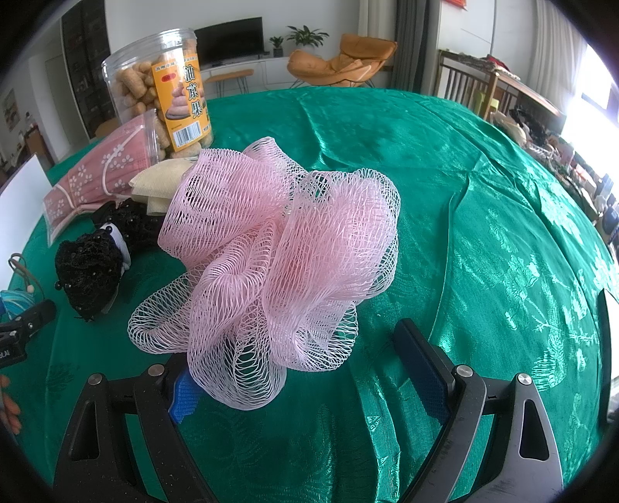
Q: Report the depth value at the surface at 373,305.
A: About 0.126 metres
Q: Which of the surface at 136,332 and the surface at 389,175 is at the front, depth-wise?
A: The surface at 136,332
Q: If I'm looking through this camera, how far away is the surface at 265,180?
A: About 0.094 metres
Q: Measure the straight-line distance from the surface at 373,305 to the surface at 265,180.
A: About 0.085 metres
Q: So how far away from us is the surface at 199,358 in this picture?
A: About 0.072 metres
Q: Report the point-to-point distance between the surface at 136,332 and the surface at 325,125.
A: About 0.293 metres
